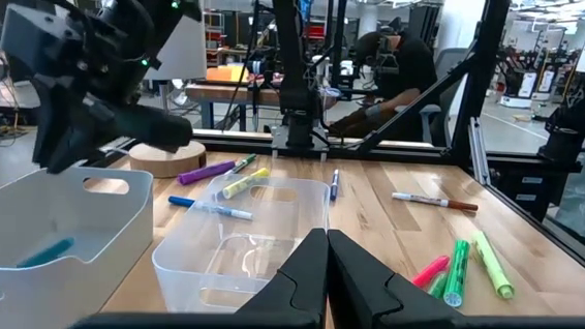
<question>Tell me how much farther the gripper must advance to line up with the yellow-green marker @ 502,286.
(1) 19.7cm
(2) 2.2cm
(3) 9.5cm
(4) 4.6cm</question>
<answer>(1)</answer>
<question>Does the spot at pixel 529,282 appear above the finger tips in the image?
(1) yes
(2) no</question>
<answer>(2)</answer>
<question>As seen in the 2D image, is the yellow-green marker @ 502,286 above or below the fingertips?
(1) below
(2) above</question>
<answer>(1)</answer>
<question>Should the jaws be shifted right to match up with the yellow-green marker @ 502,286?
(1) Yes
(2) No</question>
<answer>(1)</answer>
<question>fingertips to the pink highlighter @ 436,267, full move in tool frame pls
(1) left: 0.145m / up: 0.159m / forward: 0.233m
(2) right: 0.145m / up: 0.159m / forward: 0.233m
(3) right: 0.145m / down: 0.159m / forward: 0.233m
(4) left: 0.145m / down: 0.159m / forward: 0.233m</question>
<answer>(3)</answer>
